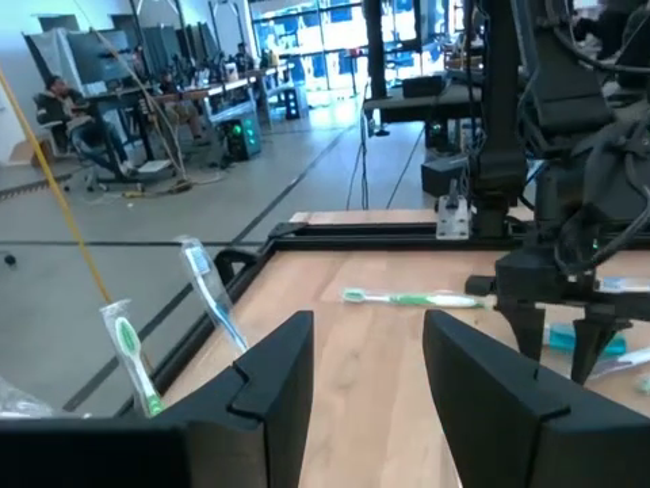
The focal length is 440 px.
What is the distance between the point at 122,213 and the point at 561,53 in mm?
3934

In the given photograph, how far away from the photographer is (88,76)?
163.23 inches

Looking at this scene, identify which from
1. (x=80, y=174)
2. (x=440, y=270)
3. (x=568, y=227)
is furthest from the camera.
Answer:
(x=80, y=174)

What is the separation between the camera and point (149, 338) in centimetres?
207.6

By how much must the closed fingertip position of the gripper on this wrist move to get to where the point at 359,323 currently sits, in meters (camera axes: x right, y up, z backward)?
(0.034, -0.080, -0.448)

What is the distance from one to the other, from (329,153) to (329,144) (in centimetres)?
26.5

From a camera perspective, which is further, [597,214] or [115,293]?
[115,293]

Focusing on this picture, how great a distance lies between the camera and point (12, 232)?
3.709m

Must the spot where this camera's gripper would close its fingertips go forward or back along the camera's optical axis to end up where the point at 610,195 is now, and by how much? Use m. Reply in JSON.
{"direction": "forward", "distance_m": 0.211}

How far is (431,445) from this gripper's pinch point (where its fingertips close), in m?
0.324

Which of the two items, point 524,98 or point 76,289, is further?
point 76,289

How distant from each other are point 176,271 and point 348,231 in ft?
6.982

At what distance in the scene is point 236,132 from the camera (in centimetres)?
473.8

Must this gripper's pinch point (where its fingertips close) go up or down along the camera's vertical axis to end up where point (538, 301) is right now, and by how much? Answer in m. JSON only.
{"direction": "down", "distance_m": 0.027}

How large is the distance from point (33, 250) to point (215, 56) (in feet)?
9.112

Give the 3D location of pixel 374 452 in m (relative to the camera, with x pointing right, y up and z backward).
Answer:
(0.043, -0.183, -0.383)

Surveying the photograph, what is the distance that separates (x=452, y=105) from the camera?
1.173 m

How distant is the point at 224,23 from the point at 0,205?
3.037 meters

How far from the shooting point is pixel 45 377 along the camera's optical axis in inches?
75.18

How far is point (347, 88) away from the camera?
5.243 meters

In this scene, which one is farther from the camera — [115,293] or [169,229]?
[169,229]

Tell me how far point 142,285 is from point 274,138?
3151mm

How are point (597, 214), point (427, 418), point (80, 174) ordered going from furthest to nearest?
point (80, 174) → point (427, 418) → point (597, 214)

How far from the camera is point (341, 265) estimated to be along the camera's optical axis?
2.307 feet

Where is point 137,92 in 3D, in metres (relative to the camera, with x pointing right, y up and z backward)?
(-1.848, 1.487, -4.319)

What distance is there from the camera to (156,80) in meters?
4.309

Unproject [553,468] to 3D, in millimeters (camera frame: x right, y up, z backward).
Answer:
(29, -29, -55)
